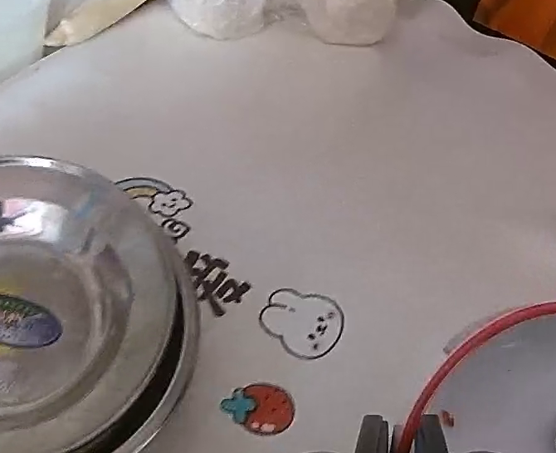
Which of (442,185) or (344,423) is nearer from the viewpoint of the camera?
(344,423)

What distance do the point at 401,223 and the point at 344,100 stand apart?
129 mm

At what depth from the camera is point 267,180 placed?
0.376 m

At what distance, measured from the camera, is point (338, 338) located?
30.2 centimetres

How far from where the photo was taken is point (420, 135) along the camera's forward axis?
443mm

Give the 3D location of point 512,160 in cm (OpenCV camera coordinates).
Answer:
(17.5, -5.2, 44.4)

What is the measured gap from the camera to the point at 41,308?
0.272m

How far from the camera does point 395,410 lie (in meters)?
0.276

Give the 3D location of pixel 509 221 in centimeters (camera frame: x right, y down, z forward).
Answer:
(15.1, -0.5, 39.0)

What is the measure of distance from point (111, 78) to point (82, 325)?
0.210m

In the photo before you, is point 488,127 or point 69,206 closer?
point 69,206

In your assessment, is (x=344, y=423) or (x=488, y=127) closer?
(x=344, y=423)

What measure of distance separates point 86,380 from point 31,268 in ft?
0.224

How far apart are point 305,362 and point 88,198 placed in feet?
0.433

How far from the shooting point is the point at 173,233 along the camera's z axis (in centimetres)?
33.3

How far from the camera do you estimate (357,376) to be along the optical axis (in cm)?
28.7

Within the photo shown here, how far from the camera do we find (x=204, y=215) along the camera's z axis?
1.136 feet
